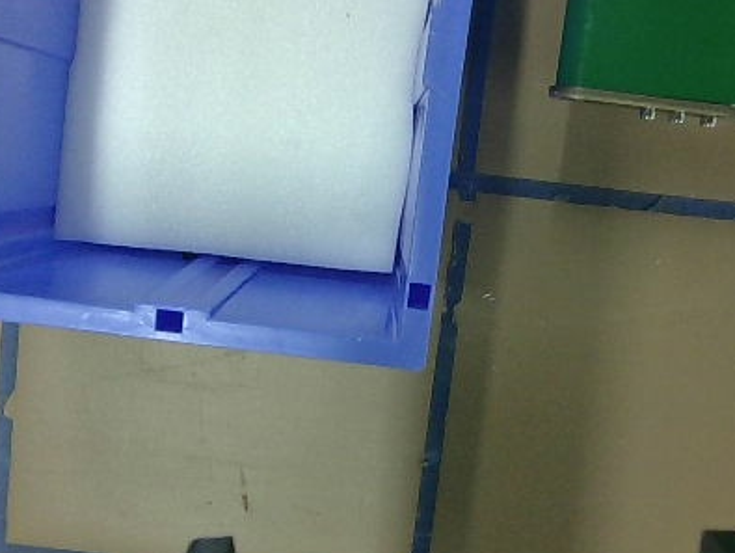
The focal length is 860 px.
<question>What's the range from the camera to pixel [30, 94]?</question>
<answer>around 39.1 cm</answer>
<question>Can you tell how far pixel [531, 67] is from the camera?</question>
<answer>around 45.1 cm</answer>
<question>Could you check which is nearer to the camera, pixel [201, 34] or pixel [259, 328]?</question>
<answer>pixel [259, 328]</answer>
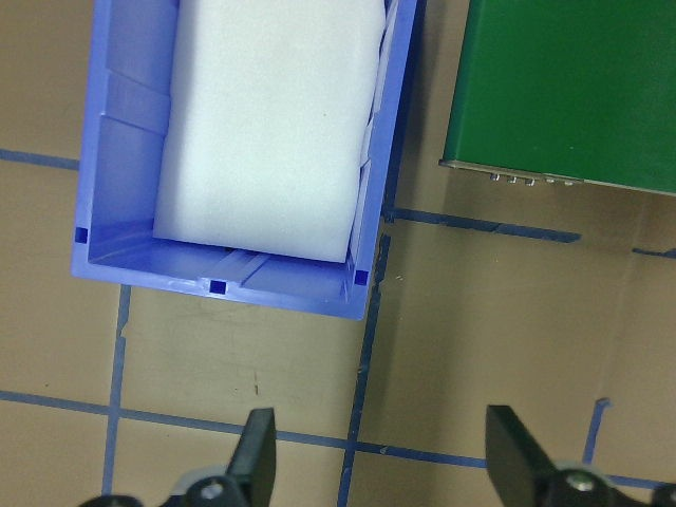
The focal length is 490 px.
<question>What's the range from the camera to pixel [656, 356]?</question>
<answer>around 47.6 cm</answer>
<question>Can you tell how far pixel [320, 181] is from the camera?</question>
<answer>around 42.6 cm</answer>
